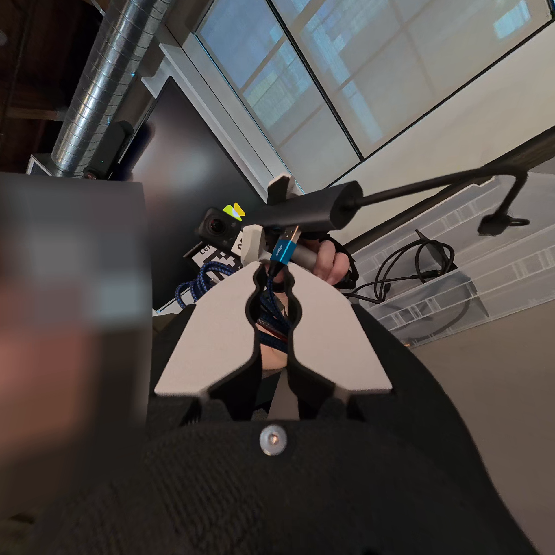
From the camera's viewpoint, is the spot at pixel (358, 292) closer in than the blue USB plug near (284, 249)? Write 1 for yes and 0 for no.
0
depth of the spot at pixel (540, 382)
Answer in a sentence.
The camera is separated from the spot at pixel (540, 382) by 23 centimetres.
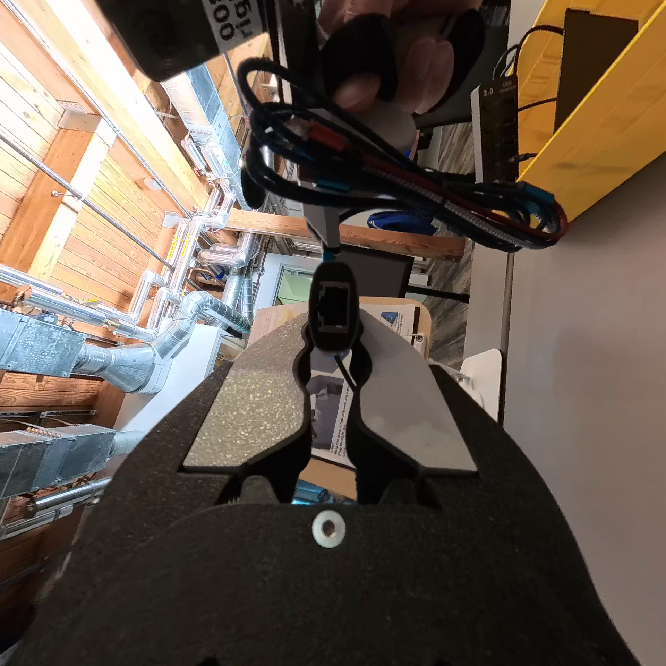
From the camera's viewpoint, is the spot at pixel (392, 14) closer in than the grey USB hub near (333, 313)? Write 1 for yes and 0 for no.
0
depth of the spot at pixel (121, 77)
Answer in a sentence.
The camera is separated from the spot at pixel (121, 77) by 195 centimetres.
